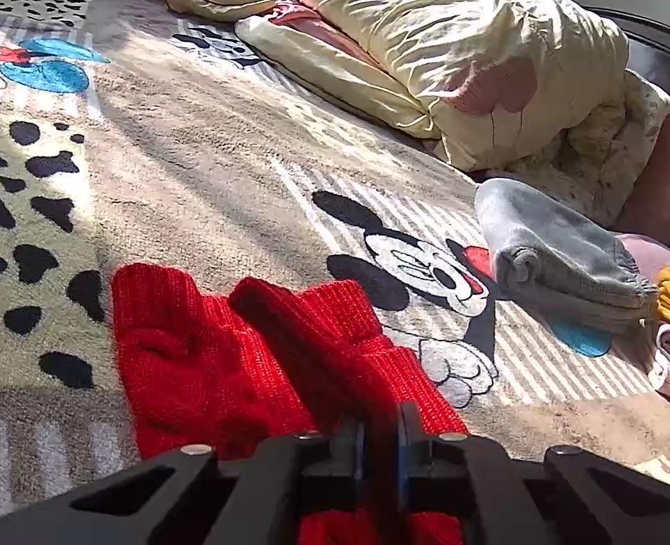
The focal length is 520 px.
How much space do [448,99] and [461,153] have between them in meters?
0.085

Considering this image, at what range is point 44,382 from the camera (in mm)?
189

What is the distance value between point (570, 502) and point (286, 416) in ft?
0.515

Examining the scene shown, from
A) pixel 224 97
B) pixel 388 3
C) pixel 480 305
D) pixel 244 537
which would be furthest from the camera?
pixel 388 3

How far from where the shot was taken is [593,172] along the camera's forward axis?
0.970m

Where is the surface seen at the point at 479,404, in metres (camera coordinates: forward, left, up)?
(0.323, -0.094, -0.087)

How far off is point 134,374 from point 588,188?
3.285 ft

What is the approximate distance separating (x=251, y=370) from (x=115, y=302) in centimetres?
7.3

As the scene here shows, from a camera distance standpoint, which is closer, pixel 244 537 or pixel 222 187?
pixel 244 537

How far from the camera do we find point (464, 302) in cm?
42.5

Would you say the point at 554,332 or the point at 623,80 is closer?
the point at 554,332

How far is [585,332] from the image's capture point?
50.1cm

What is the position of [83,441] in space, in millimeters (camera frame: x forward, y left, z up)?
(179, 100, -64)

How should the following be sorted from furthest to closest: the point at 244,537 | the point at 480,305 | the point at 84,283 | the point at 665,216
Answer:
1. the point at 665,216
2. the point at 480,305
3. the point at 84,283
4. the point at 244,537

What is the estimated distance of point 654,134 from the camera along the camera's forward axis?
0.900 metres

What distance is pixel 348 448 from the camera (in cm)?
10.7

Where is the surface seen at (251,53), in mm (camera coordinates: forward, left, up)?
(804, 144, 363)

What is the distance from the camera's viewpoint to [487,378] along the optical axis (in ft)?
1.154

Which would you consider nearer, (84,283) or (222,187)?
(84,283)

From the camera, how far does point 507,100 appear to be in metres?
0.753

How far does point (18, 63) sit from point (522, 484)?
0.537m

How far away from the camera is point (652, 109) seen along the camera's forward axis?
89.7 centimetres

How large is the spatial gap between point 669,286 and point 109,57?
2.387 feet
